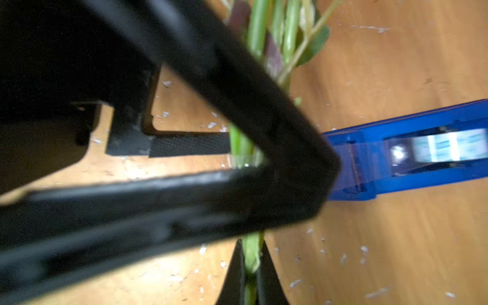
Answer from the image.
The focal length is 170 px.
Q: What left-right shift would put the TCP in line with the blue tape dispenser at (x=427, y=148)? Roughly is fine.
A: Right 14 centimetres.
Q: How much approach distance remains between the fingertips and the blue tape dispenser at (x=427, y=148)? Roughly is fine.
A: 6 centimetres.
